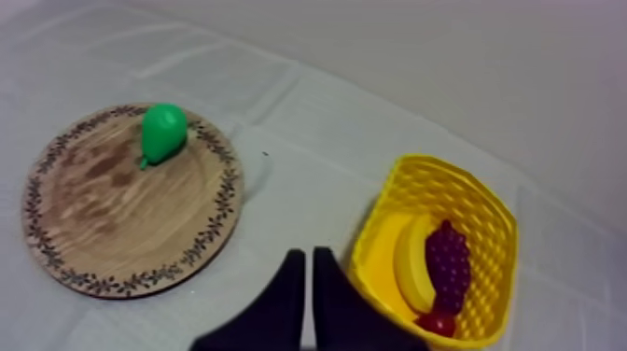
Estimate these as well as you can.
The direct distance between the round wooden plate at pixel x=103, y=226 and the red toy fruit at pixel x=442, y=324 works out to 411 mm.
